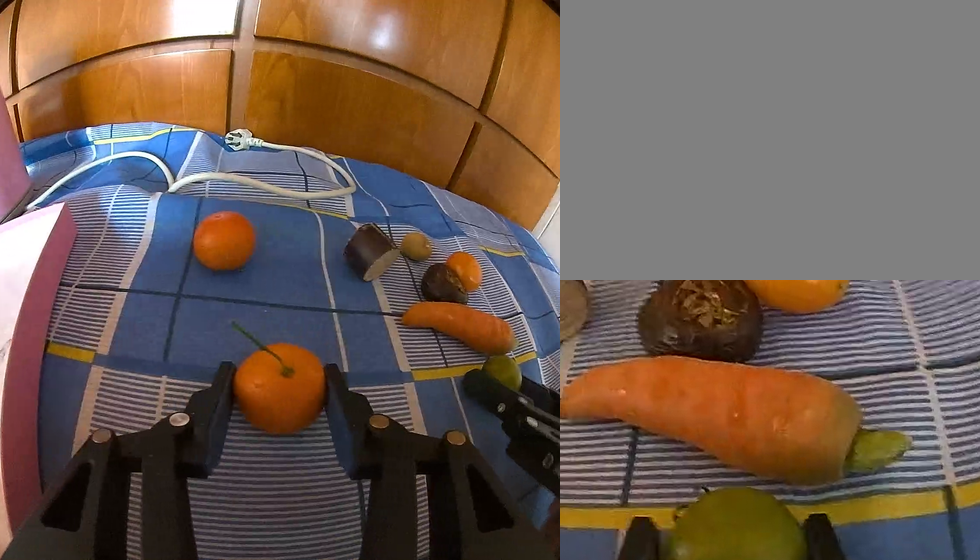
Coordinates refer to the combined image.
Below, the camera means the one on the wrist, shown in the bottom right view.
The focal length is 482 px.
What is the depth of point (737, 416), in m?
0.12
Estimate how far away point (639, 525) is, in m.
0.11
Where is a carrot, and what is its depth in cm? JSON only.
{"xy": [716, 426], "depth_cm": 12.3}
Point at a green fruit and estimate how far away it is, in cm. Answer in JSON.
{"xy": [734, 553], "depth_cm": 9.6}
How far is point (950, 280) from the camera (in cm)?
16.1
